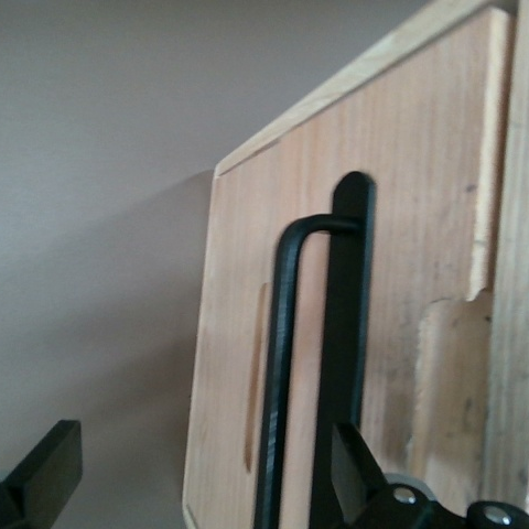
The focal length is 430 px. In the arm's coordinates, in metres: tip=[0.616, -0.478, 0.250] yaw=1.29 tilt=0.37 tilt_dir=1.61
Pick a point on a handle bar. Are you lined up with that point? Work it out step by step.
Handle bar: pixel (280, 374)
Spot straight below the gripper: (128, 315)
Offset right in the picture ≈ 0.030 m
Offset up in the picture ≈ 0.011 m (as if seen from straight overhead; perspective puts the point's pixel below the landing spot)
Picture right, in the arm's axes = (cos(yaw), sin(yaw)) = (cos(1.29), sin(1.29)) = (0.277, 0.961)
Picture up, in the arm's axes = (-sin(yaw), cos(yaw)) = (-0.961, 0.277)
Move = offset right · picture right + offset up · picture up = 0.030 · (0.277, 0.961) + 0.011 · (-0.961, 0.277) = (-0.002, 0.032) m
Target = tip + move = (0.616, -0.478) + (-0.002, 0.032) = (0.614, -0.446) m
Distance to move = √((-0.002)² + 0.032²) = 0.032 m
Lined up (within 0.02 m)? 0.032 ≥ 0.02, so no
